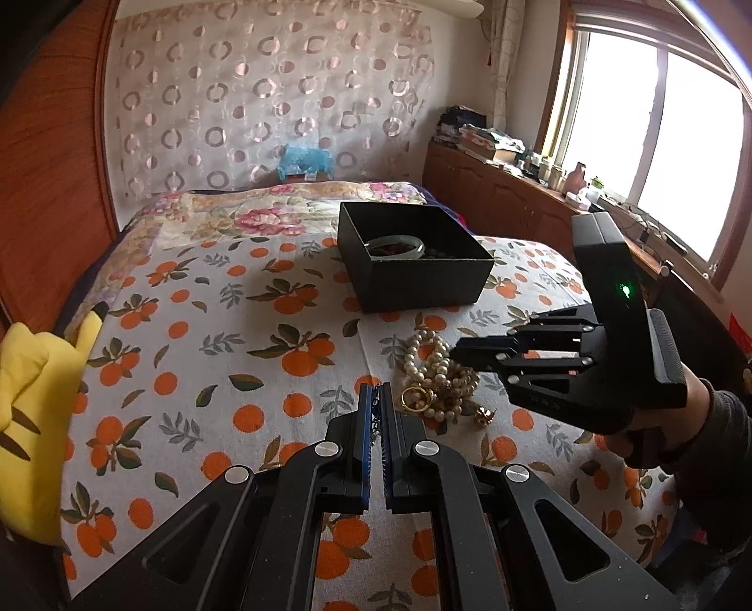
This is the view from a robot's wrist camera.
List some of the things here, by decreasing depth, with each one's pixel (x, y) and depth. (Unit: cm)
blue plastic bag: [294, 160], 173.8 cm
pink bottle: [575, 181], 119.1 cm
floral blanket: [178, 219], 92.7 cm
black box: [379, 285], 24.1 cm
floral blanket: [215, 352], 20.4 cm
pearl necklace: [437, 387], 19.6 cm

